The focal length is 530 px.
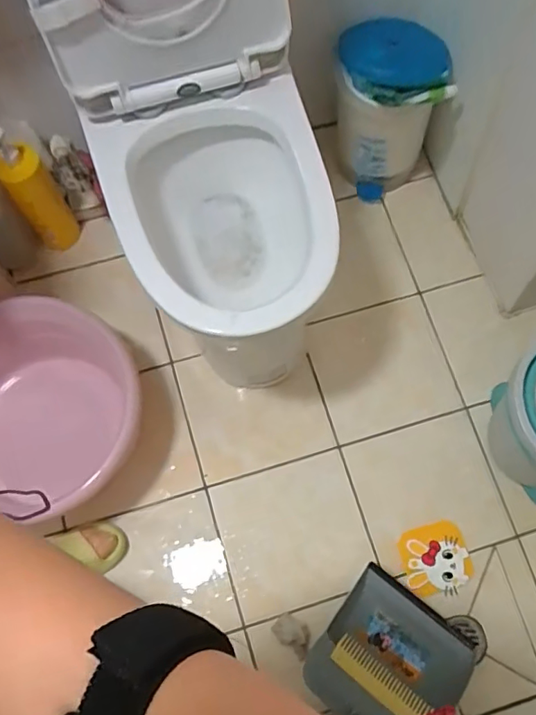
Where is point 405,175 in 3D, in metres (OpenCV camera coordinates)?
(0.364, -0.450, 1.457)

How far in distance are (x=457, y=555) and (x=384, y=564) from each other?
0.160 metres

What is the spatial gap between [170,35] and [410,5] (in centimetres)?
60.4

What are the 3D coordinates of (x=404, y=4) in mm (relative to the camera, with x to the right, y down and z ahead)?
(301, -723, 1267)

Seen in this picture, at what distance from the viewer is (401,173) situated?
57.07 inches

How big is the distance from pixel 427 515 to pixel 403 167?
88.0cm

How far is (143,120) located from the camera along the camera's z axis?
3.425ft

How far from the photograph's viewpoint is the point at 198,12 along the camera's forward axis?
0.935m

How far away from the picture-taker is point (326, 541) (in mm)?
1131

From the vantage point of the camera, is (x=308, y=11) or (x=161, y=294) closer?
(x=161, y=294)

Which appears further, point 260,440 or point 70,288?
point 70,288

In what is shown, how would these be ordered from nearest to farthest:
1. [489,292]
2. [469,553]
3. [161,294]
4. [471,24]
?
[161,294]
[469,553]
[471,24]
[489,292]

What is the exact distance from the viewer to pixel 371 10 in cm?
128.8

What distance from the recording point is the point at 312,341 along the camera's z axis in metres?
1.290

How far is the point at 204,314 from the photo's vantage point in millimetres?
855

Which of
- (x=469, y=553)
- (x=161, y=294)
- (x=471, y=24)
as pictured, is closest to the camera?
(x=161, y=294)

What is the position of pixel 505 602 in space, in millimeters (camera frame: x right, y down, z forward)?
(512, 526, 1016)

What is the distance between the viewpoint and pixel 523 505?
1096 mm

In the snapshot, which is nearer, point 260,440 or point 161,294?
point 161,294

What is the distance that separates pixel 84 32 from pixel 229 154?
29.2 centimetres

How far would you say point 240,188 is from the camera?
116.5 cm

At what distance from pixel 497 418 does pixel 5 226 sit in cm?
122.4

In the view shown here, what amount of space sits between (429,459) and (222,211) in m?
0.685
